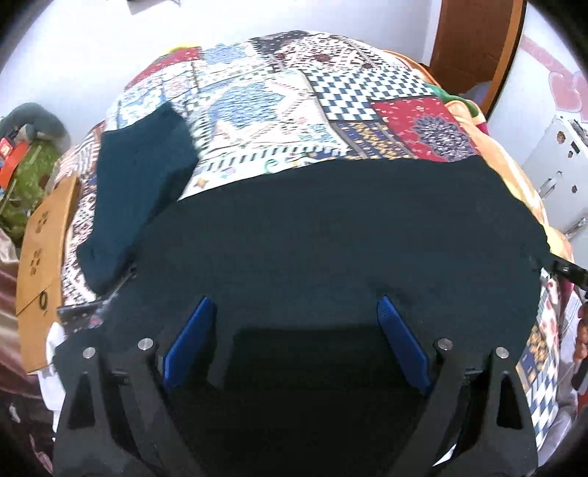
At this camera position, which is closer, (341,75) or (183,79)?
(341,75)

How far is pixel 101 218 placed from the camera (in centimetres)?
25.3

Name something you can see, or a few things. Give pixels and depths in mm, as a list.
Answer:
- patchwork quilt [279,106]: 264 mm

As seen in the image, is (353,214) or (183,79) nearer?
(353,214)

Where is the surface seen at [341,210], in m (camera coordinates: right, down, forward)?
(0.030, -0.017, 0.142)

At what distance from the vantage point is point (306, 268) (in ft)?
0.41

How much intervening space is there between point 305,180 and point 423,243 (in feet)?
0.30

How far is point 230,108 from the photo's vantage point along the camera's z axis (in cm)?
25.1

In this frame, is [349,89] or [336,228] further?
[349,89]

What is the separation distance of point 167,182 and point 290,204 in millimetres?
158

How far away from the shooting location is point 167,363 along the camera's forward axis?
0.06 m

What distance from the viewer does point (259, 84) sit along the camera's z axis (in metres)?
0.28

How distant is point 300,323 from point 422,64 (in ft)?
8.73

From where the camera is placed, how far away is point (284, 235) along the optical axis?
136 millimetres

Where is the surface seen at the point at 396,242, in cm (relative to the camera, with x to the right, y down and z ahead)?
(6.2, 0.4, 12.7)

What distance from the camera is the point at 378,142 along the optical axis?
24.8 centimetres

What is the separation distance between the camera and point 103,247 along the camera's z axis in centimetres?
23.0

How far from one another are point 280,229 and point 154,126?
38.0cm
